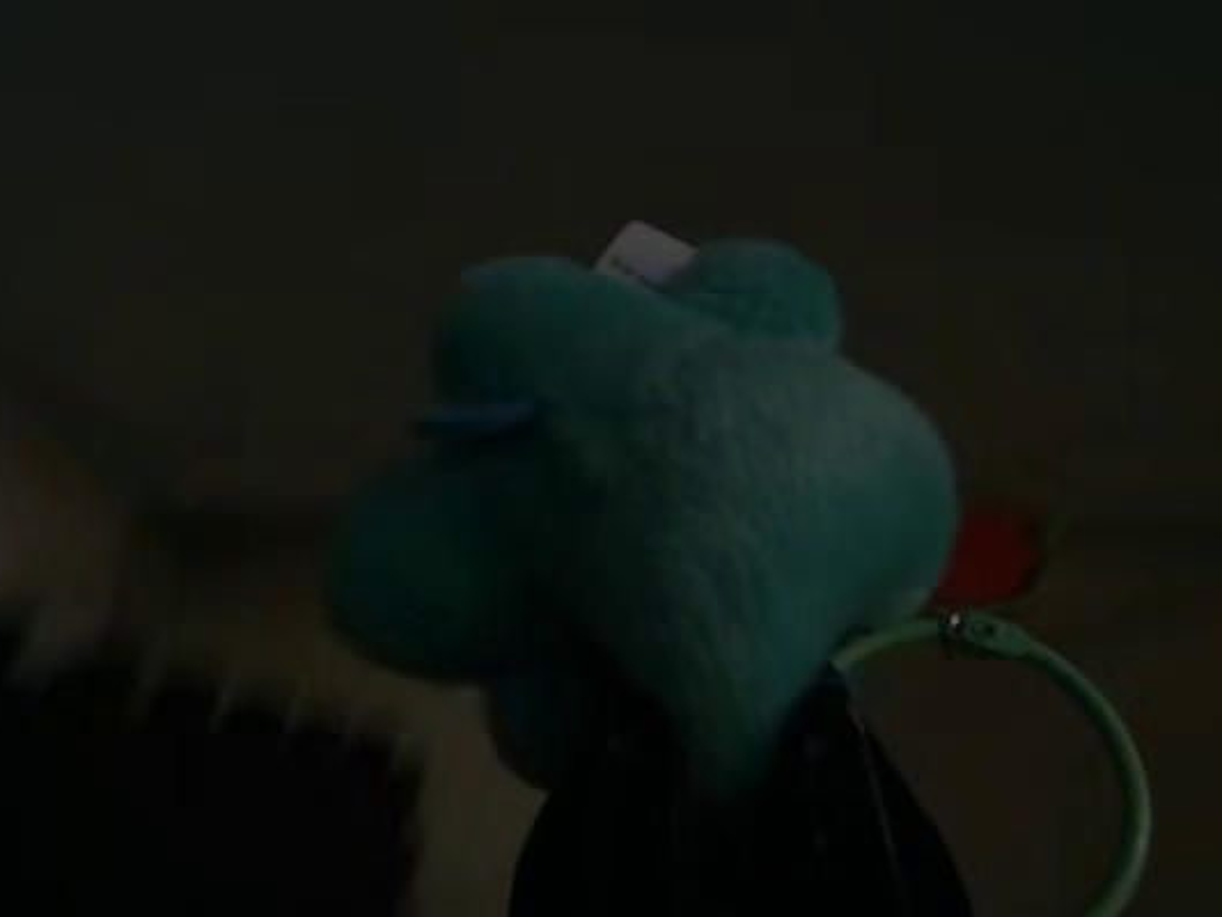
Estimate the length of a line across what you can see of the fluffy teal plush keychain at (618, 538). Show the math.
Real size ≈ 6.8 cm
Opposite edges: (495, 701), (823, 271)
Apparent size = sqrt((823 - 495)^2 + (701 - 271)^2) = 541 px
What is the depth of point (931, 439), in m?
0.104
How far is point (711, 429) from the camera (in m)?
0.089
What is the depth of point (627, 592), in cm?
8.5
